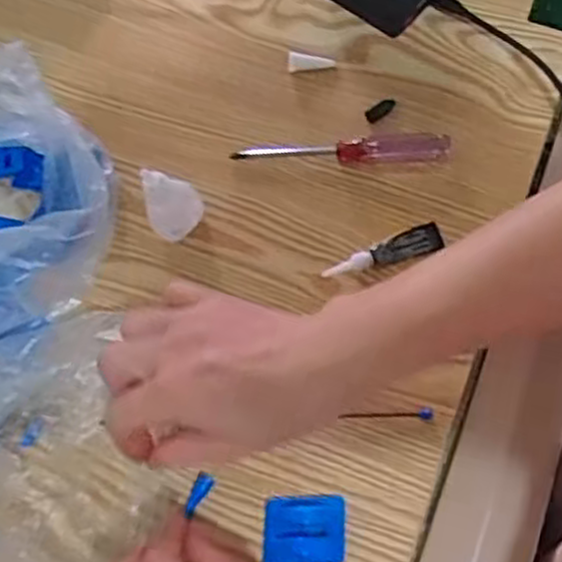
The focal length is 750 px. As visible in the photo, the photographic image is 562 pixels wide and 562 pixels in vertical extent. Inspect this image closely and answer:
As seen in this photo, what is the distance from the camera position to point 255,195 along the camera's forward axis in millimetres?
530

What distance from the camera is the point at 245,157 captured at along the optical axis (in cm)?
53.3

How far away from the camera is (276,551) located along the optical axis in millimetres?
453

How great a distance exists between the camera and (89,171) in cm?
50.4

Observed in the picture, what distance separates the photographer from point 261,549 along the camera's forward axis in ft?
1.509

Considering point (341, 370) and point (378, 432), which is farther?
point (378, 432)

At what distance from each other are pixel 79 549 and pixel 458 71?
0.386 m

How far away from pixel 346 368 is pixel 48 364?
187 millimetres

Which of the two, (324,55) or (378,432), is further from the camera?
(324,55)

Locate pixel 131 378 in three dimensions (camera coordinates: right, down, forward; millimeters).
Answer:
(-71, 45, 409)

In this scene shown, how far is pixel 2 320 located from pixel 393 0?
0.336m

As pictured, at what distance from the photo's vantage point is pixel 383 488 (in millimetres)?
458

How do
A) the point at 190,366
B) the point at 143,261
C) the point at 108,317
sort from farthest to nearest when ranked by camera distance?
the point at 143,261
the point at 108,317
the point at 190,366

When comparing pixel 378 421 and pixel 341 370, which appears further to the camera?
pixel 378 421

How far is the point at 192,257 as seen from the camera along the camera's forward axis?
0.524 metres

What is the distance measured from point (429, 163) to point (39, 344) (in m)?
0.267

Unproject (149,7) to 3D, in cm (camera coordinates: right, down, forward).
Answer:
(-10.4, -21.8, 59.5)

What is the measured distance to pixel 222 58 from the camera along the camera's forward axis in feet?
1.869

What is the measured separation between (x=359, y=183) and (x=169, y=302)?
0.164 metres

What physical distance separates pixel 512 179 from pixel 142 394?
0.277 metres

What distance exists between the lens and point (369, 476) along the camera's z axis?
461mm

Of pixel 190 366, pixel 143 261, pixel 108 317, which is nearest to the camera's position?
pixel 190 366

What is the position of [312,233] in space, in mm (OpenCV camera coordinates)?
(23, -34, 514)
